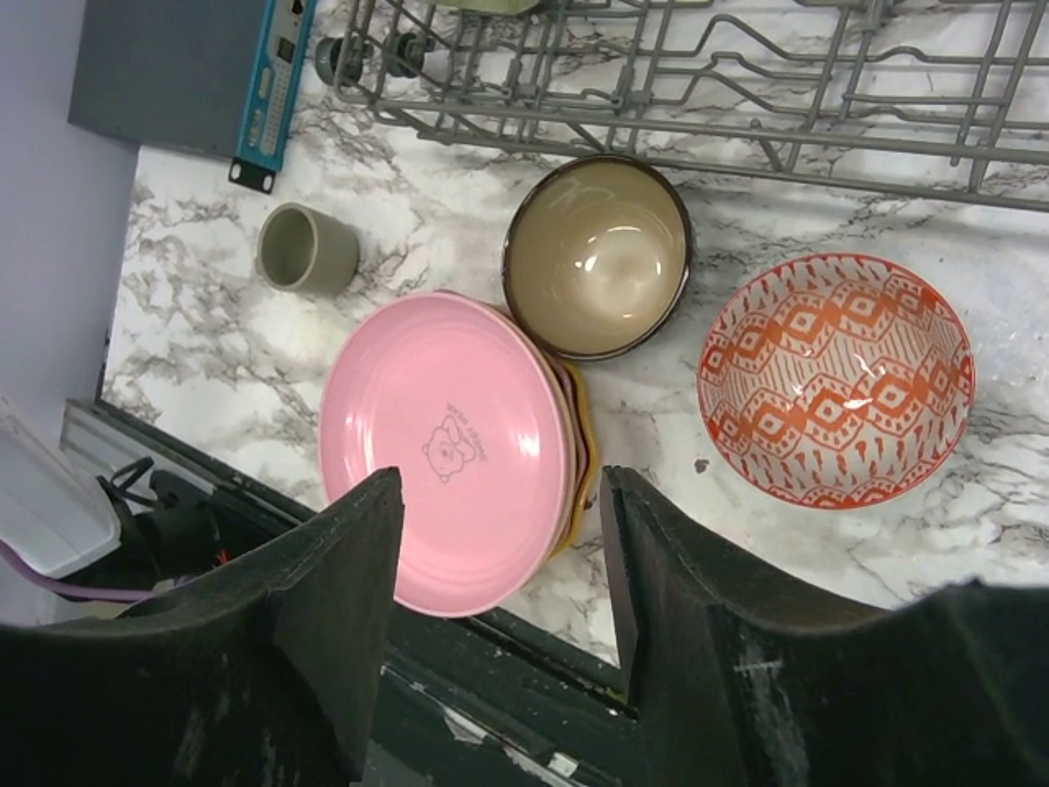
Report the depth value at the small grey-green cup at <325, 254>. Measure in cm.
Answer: About 47.4 centimetres.
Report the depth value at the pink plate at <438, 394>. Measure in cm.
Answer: About 41.7 centimetres.
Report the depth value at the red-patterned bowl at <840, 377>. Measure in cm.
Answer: About 33.5 centimetres.
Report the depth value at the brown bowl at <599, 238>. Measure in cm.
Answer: About 39.5 centimetres.
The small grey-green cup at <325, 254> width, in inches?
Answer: About 3.0 inches.
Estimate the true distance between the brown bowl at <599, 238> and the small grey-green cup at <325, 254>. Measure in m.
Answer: About 0.210 metres.
